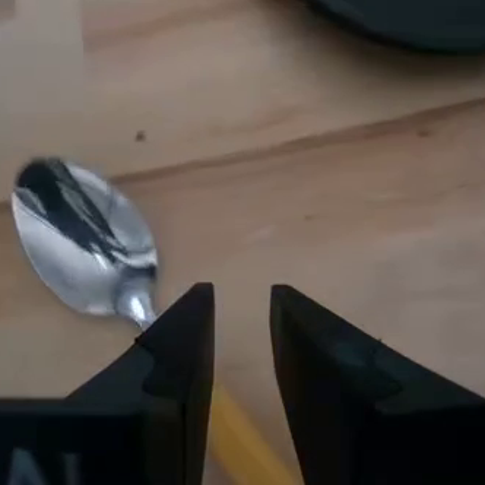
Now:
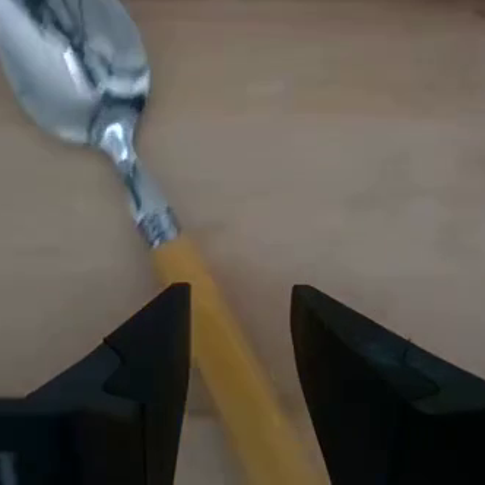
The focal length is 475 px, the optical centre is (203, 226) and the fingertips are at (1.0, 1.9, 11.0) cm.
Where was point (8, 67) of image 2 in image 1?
[36, 261]
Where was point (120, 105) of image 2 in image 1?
[138, 275]
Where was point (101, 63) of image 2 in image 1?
[115, 244]
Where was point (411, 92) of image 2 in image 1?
[386, 210]
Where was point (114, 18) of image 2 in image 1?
[122, 208]
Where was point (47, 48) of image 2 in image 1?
[70, 242]
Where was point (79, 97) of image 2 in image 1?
[102, 273]
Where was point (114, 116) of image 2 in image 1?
[134, 285]
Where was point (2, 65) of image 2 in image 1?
[31, 259]
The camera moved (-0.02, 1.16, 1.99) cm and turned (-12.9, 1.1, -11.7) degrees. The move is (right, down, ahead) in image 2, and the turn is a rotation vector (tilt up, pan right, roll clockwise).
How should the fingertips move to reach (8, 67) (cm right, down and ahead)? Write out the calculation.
In image 1: (36, 261)
Lens distortion: small
With the camera's turn undone = (36, 261) rotated by (12.9, -1.1, 11.7) degrees = (30, 117)
Parallax in y = 117 - 67 = 50 px
Pixels from centre = 117 - 226 = -109 px
Depth = (focal length · move down - pixels from centre · move ahead) / parallax = (475 · 1.16 - (-109) · 1.99) / 50 = (551 - (-216.91)) / 50 = 767.91 / 50 = 15.4 cm
Right of the camera = (x - centre x) · depth / focal length = (8 - 203) · 15.4 / 475 = -6.3 cm
Down from the camera = (y - centre y) · depth / focal length = (67 - 226) · 15.4 / 475 = -5.2 cm
Offset = (right, down, depth) - fingertips = (-6.3, -5.2, 15.4) - (1.0, 1.9, 11.0) = (-7.3, -7.1, 4.4) cm
If I closed now, would that point be between the fingertips? no
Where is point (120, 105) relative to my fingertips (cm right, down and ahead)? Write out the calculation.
In image 1: (138, 275)
Lens distortion: small
With the camera's turn undone = (138, 275) rotated by (12.9, -1.1, 11.7) degrees = (131, 153)
Parallax in y = 153 - 105 = 48 px
Pixels from centre = 153 - 226 = -73 px
Depth = (focal length · move down - pixels from centre · move ahead) / parallax = (475 · 1.16 - (-73) · 1.99) / 48 = (551 - (-145.27)) / 48 = 696.27 / 48 = 14.5 cm
Right of the camera = (x - centre x) · depth / focal length = (120 - 203) · 14.5 / 475 = -2.5 cm
Down from the camera = (y - centre y) · depth / focal length = (105 - 226) · 14.5 / 475 = -3.7 cm
Offset = (right, down, depth) - fingertips = (-2.5, -3.7, 14.5) - (1.0, 1.9, 11.0) = (-3.5, -5.6, 3.5) cm
If I closed now, would that point be between the fingertips? no
